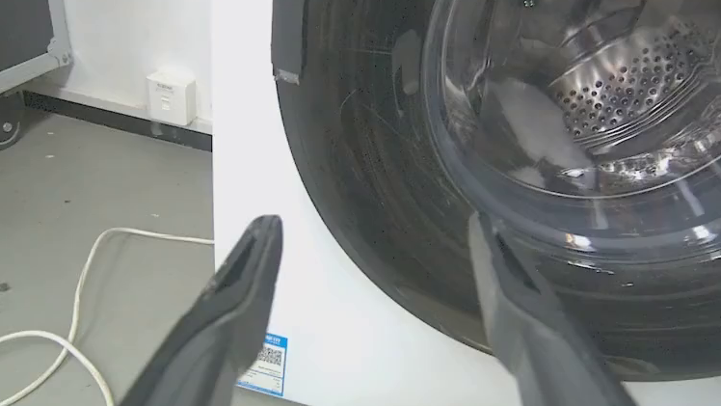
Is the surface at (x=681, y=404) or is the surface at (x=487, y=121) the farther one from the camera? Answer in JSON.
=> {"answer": "surface at (x=681, y=404)"}
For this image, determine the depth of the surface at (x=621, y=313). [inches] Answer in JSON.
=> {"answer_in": 14.0}
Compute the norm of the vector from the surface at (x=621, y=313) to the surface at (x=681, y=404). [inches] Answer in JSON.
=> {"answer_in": 6.8}
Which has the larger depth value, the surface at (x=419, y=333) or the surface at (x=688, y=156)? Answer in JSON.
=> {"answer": "surface at (x=419, y=333)"}
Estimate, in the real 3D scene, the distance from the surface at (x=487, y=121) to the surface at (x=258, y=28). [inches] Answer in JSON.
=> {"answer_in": 7.3}
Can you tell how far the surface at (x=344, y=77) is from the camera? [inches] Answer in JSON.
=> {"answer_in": 12.6}
